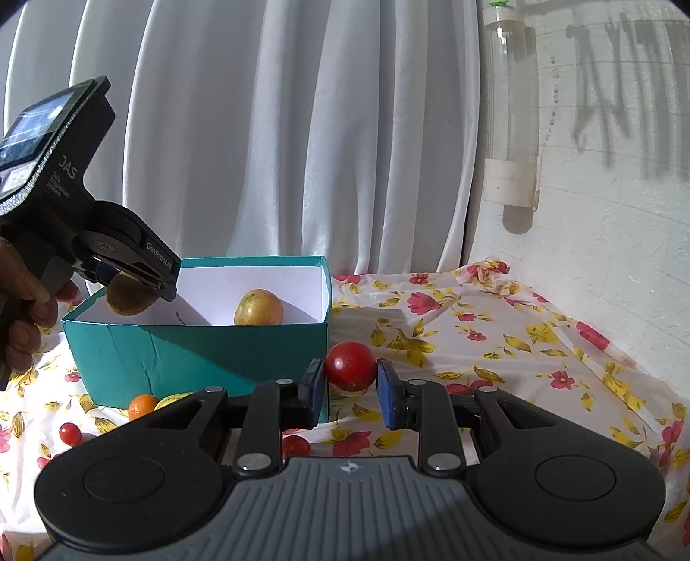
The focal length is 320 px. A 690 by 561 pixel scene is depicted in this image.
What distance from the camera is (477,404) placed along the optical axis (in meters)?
0.084

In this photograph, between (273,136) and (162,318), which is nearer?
(162,318)

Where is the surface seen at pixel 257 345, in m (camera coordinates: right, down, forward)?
(-0.075, 0.045, 0.255)

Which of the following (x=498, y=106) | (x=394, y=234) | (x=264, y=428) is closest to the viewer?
(x=264, y=428)

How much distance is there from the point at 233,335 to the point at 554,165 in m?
0.567

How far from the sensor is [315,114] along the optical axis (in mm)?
518

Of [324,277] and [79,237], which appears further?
[324,277]

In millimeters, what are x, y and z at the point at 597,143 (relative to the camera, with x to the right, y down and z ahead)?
(397, -235, 357)

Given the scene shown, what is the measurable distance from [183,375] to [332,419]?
14.9 centimetres

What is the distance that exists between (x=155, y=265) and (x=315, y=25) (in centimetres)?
55.5

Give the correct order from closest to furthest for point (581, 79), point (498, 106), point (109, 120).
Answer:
point (109, 120), point (581, 79), point (498, 106)

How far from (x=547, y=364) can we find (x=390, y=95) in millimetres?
535

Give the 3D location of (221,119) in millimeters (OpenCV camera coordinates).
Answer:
(-225, -302, 480)

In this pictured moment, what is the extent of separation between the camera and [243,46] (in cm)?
43.3

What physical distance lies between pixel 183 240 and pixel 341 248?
0.307 metres

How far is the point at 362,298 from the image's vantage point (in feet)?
1.896

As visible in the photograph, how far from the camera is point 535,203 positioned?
0.515 metres

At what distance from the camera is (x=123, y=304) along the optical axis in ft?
0.710

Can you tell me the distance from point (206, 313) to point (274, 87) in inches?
15.77

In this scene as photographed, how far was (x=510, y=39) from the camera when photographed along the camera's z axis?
1.337 feet

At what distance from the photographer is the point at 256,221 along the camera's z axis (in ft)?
1.884

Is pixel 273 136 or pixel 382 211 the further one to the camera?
pixel 382 211

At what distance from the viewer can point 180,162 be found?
47.6 cm
